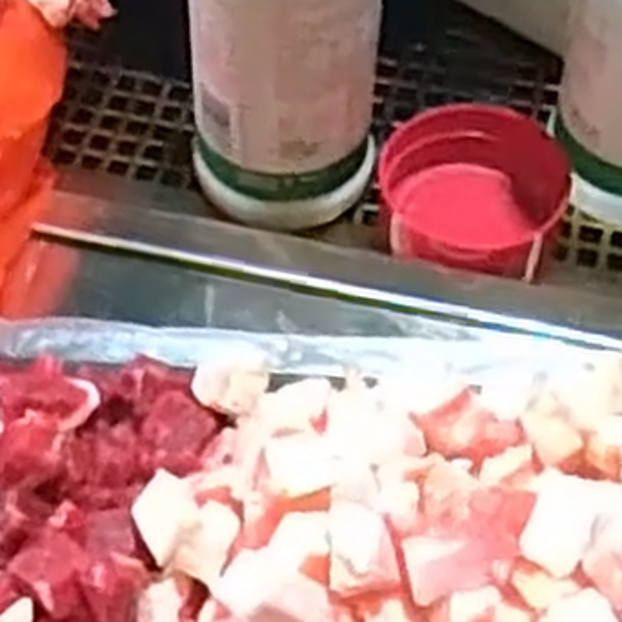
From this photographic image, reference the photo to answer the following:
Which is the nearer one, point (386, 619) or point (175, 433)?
point (386, 619)

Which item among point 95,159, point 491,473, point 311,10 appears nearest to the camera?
point 491,473

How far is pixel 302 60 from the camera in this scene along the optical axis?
1.341 feet

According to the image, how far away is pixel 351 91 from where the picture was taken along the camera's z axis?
0.438 m

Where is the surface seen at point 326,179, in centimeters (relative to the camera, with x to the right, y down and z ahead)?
(0.5, -4.7, 46.6)

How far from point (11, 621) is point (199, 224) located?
0.169 m

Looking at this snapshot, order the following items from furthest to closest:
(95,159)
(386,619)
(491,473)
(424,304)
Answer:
(95,159), (424,304), (491,473), (386,619)

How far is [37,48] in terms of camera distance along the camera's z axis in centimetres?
45.0

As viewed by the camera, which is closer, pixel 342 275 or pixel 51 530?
pixel 51 530

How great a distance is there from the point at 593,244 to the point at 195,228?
14.3cm

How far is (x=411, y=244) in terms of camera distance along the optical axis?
1.507ft

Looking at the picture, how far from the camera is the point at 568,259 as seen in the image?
47.4 cm

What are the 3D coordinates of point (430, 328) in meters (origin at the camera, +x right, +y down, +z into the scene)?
(0.040, 0.006, 0.446)

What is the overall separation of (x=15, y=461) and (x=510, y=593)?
13.3cm

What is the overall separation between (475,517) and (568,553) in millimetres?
25

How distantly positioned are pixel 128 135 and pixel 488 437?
8.11 inches

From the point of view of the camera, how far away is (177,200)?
19.40 inches

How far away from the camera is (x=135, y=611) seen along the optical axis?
0.333 meters

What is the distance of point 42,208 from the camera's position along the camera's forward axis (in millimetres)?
455

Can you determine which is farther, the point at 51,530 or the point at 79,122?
the point at 79,122

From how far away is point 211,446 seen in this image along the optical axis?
38.5cm

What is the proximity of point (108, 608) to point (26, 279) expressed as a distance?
0.520 ft

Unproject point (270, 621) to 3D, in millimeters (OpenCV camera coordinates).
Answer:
(-10, 73, 310)
